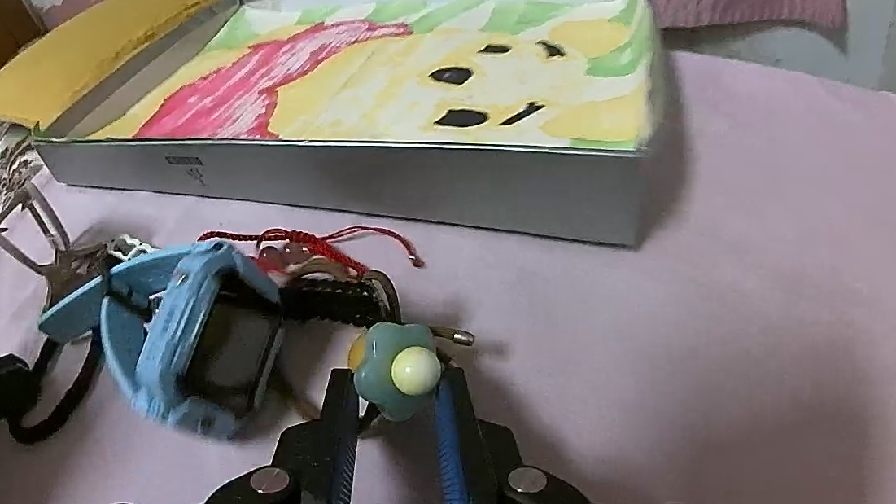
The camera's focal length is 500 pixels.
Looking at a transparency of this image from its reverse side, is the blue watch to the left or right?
right
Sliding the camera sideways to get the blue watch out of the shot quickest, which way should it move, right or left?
right
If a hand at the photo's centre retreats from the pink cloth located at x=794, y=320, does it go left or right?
left
